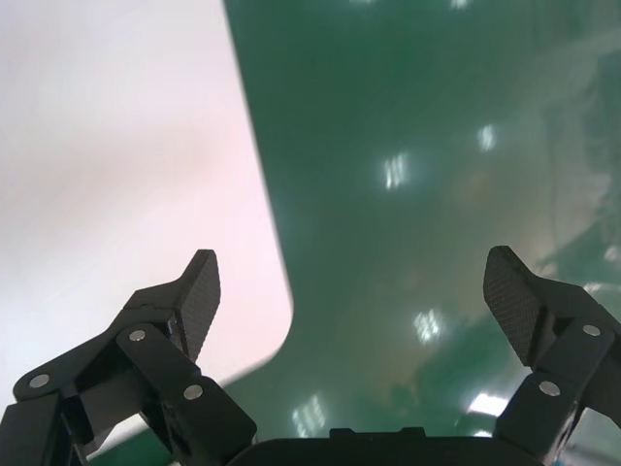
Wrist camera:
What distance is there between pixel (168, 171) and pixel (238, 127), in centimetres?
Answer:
8.1 centimetres
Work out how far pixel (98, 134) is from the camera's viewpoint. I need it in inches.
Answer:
13.2 inches
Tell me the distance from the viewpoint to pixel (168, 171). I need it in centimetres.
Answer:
36.8 centimetres
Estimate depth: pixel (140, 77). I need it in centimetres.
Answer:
35.3 centimetres
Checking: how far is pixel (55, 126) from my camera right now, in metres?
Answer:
0.318 metres
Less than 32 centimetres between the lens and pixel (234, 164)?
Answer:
no
